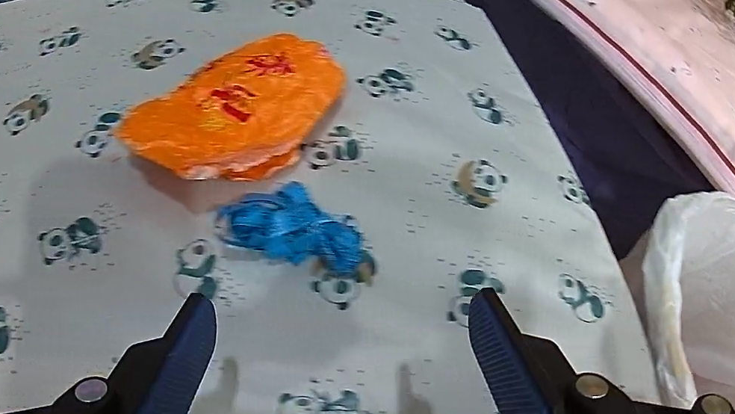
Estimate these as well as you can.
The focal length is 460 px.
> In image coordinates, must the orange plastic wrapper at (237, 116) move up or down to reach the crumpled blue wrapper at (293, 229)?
down
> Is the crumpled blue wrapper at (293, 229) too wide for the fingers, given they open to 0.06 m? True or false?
false
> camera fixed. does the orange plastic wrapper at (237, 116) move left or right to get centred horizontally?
right
